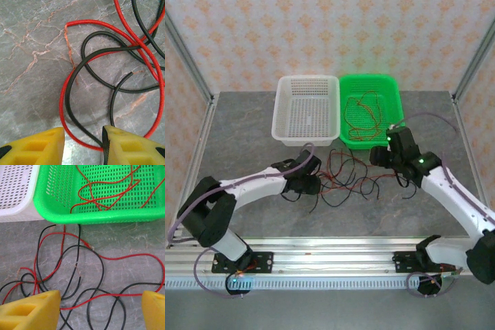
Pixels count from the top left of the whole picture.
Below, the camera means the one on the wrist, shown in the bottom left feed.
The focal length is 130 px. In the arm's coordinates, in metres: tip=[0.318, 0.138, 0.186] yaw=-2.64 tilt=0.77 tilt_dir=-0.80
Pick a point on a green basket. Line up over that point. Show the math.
Green basket: at (127, 216)
Where the gripper would land: (124, 289)
Error right in the image ≈ 0.018 m
Error up in the image ≈ 0.097 m
Image right, in the arm's axes = (cos(yaw), sin(yaw)) = (cos(-2.64), sin(-2.64)) = (-0.877, -0.481)
Image up, in the arm's axes = (-sin(yaw), cos(yaw)) = (0.481, -0.877)
Move = error right * image right + error up * image up = 0.018 * (-0.877, -0.481) + 0.097 * (0.481, -0.877) = (0.031, -0.094) m
Target = tip + move = (0.318, 0.138) + (0.031, -0.094) = (0.349, 0.044) m
Distance to move = sqrt(0.031^2 + (-0.094)^2) = 0.099 m
Lined up to begin with (within 0.02 m)? 0.099 >= 0.02, so no
